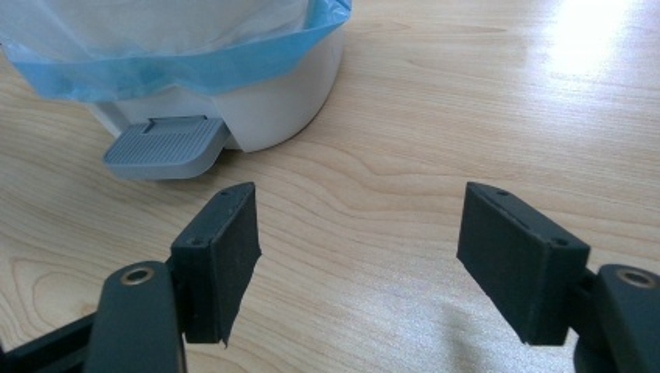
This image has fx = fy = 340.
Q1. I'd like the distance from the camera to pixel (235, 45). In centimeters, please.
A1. 14.8

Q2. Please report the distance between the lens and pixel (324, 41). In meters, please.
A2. 0.197

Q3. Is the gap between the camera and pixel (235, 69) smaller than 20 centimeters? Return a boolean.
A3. true

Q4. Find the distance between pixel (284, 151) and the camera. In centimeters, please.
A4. 20.9

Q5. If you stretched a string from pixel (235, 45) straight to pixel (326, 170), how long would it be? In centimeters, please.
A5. 7.9

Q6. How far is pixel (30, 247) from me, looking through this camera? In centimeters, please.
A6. 19.9

